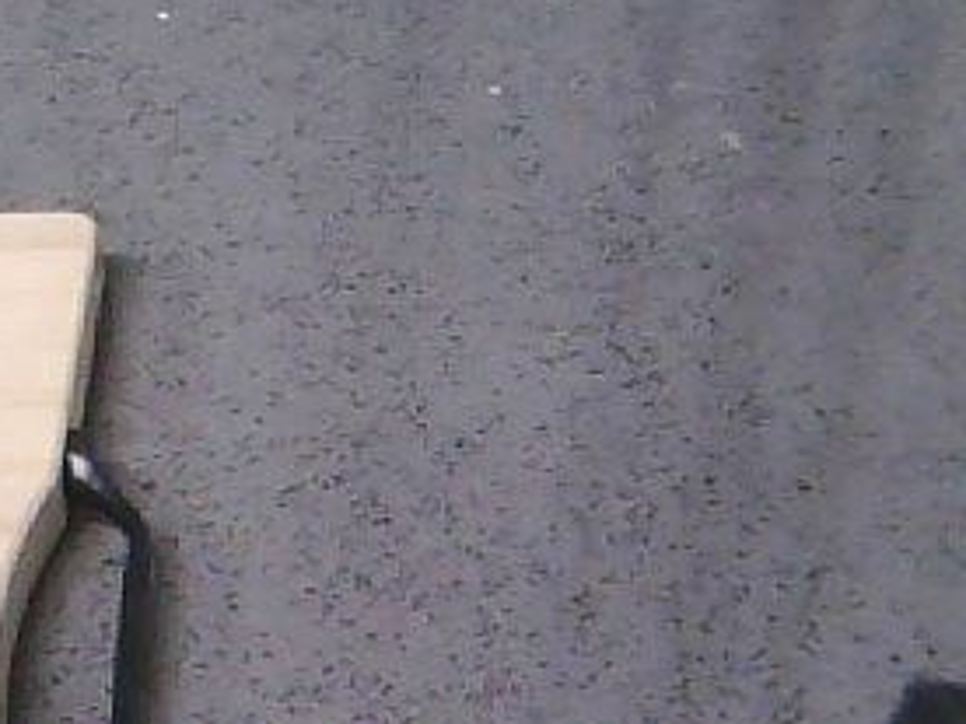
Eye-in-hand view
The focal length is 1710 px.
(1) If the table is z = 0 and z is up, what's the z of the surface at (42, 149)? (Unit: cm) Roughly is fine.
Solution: 0
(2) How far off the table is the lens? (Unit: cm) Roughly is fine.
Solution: 28
